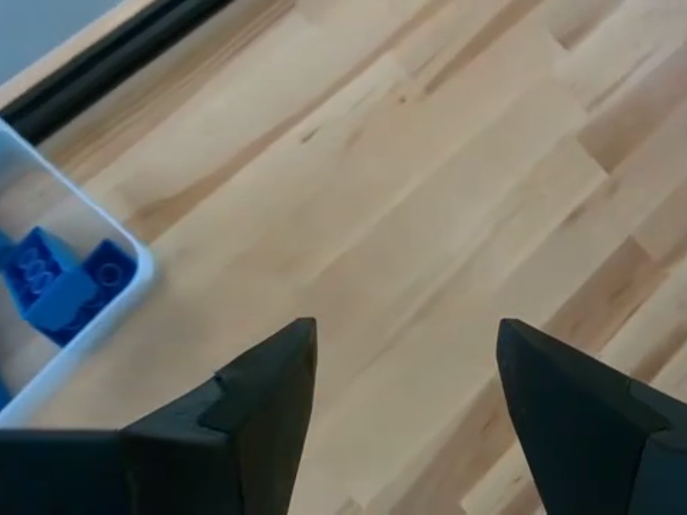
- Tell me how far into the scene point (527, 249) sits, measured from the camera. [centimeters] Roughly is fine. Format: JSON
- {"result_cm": 33}
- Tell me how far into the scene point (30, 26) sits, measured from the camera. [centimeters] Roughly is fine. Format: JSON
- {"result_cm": 32}
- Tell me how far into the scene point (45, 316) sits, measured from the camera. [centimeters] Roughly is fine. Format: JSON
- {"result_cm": 26}
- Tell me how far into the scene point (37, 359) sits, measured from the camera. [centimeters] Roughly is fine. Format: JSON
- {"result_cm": 30}
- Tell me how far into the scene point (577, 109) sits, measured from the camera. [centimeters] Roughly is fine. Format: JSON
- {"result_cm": 35}
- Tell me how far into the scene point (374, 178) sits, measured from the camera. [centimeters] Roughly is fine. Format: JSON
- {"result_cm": 33}
